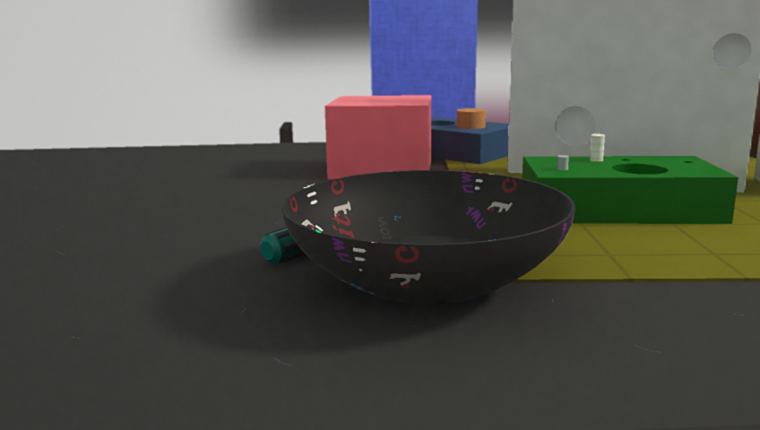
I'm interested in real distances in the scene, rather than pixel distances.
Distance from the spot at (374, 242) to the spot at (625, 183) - 9.0 inches
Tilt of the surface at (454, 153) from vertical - 0 degrees
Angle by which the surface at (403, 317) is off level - 0 degrees
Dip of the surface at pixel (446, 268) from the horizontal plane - 64 degrees
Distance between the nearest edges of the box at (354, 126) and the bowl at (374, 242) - 6.6 inches
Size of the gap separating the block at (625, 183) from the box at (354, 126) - 3.9 inches
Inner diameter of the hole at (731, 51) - 1.0 inches
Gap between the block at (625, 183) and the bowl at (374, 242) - 2.1 inches
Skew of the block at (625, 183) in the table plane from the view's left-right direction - 4 degrees
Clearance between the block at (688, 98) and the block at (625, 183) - 1.1 inches
